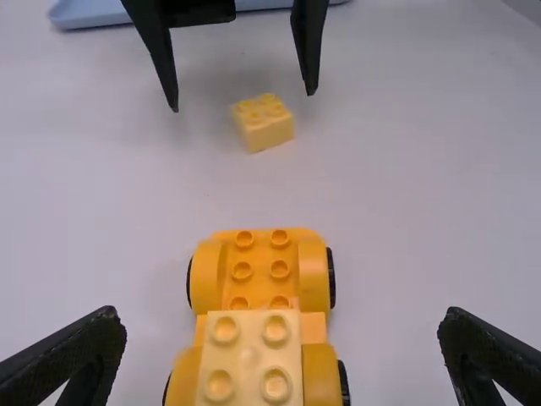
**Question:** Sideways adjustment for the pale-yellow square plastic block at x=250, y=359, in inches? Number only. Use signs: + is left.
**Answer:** 0.3

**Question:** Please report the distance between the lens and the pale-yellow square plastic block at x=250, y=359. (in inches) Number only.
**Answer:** 4.0

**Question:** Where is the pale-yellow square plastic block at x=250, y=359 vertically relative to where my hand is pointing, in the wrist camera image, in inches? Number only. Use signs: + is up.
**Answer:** -0.5

